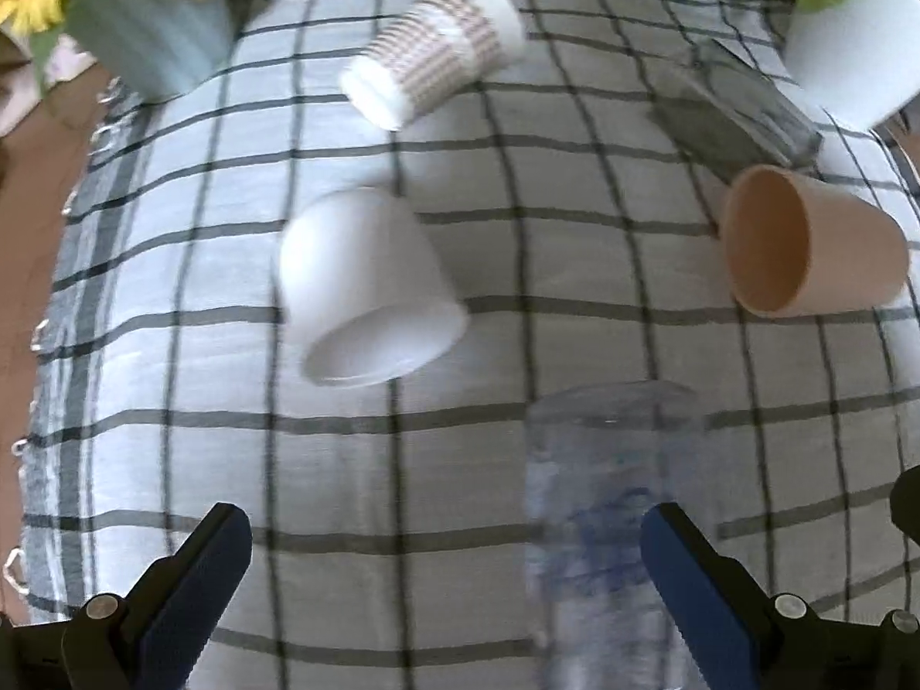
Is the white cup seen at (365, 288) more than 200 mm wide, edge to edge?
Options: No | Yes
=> No
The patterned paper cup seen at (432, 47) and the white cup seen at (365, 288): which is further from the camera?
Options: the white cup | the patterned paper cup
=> the patterned paper cup
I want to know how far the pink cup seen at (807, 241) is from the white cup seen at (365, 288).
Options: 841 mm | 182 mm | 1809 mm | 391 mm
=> 182 mm
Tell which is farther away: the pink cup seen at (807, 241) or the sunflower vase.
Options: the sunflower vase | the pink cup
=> the sunflower vase
